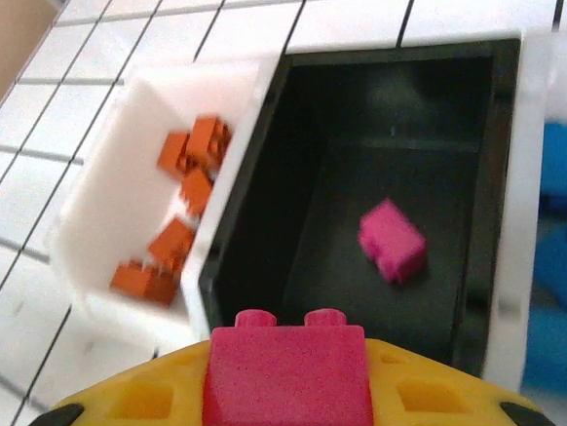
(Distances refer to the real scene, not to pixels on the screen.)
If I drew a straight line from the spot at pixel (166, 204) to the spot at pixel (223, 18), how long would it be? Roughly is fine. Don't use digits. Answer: Twenty-one centimetres
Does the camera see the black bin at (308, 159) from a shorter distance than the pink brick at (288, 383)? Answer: No
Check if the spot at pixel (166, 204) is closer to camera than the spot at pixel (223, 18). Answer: Yes
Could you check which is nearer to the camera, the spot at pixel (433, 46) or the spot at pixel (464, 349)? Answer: The spot at pixel (464, 349)
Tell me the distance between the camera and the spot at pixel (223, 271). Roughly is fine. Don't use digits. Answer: Eighteen centimetres
